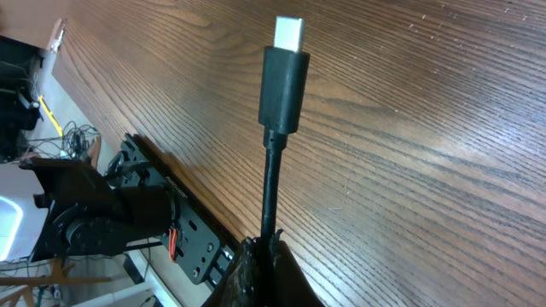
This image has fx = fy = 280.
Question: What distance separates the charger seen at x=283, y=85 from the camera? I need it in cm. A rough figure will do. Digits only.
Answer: 8

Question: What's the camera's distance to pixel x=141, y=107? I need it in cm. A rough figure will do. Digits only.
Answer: 44

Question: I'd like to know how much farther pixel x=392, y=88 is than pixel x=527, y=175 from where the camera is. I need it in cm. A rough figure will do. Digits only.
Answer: 5

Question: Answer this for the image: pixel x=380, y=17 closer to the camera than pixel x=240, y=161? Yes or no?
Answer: Yes.

